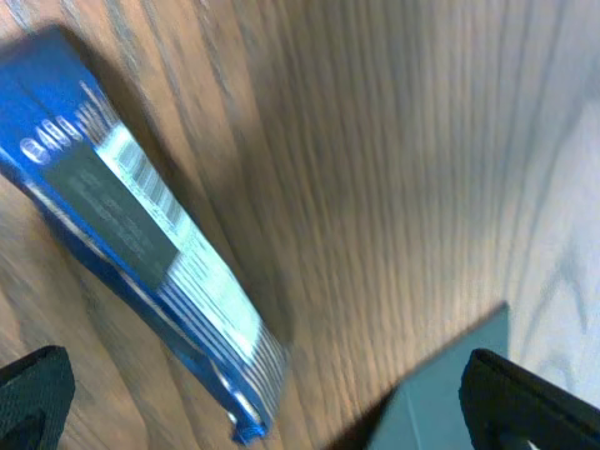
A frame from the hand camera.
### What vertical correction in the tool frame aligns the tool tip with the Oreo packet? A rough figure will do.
Up by 59 mm

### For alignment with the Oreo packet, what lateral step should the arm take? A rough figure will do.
Left by 43 mm

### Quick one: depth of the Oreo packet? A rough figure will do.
About 75 mm

